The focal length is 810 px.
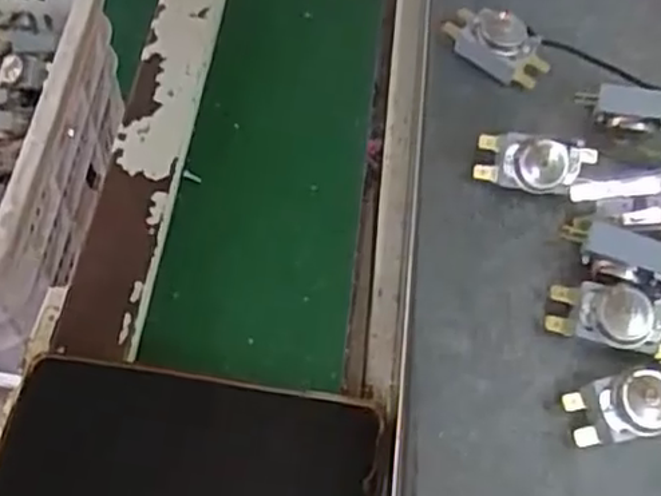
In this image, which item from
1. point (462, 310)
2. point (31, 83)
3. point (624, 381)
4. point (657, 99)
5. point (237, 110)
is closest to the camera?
point (624, 381)

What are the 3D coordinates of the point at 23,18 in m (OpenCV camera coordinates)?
(-0.282, -0.211, 0.743)

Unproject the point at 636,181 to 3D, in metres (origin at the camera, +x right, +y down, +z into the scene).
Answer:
(0.146, -0.032, 0.387)

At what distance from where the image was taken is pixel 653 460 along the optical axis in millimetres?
341

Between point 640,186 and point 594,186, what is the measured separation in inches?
0.82

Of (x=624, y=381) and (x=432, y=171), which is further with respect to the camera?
(x=432, y=171)

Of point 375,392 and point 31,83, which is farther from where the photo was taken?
point 31,83

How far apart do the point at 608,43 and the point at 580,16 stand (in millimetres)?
24

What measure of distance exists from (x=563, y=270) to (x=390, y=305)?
8.6 centimetres

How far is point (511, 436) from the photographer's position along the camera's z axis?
346 millimetres

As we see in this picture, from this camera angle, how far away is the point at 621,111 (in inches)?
16.44

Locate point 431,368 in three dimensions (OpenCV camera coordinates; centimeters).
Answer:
(4.5, 5.3, 35.7)

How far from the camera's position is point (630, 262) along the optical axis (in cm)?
36.7

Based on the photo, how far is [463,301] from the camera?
14.74 inches

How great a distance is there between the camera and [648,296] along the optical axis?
1.171 feet

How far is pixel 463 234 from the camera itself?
15.55 inches

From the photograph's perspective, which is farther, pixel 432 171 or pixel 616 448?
pixel 432 171

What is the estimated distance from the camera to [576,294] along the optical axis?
367 mm

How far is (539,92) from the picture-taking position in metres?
0.45

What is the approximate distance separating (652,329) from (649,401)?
0.124ft

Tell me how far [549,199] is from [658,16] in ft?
0.54

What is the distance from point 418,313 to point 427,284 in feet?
0.06

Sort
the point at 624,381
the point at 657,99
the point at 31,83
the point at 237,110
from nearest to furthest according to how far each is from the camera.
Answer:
1. the point at 624,381
2. the point at 657,99
3. the point at 237,110
4. the point at 31,83
